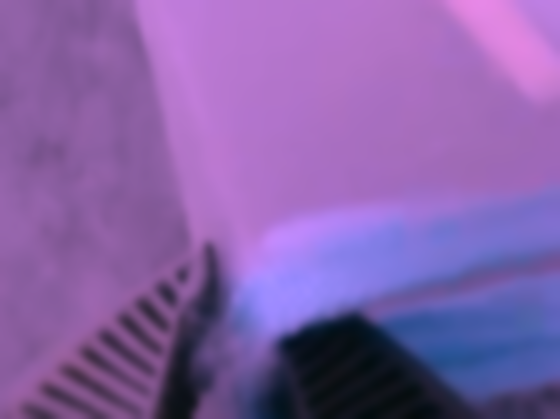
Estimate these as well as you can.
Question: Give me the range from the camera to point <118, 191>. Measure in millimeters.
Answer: Approximately 239 mm

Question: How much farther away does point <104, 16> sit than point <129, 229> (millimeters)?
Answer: Approximately 55 mm

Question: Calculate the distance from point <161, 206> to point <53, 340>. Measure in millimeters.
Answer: Approximately 47 mm

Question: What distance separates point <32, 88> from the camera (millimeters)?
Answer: Approximately 272 mm

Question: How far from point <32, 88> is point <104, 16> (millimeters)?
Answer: Approximately 37 mm

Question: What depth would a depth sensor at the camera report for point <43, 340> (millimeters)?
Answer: Approximately 216 mm

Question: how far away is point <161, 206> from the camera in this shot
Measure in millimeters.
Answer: Approximately 232 mm

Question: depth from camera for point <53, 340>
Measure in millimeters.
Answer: Approximately 215 mm

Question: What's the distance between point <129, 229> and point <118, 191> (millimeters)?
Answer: Approximately 15 mm

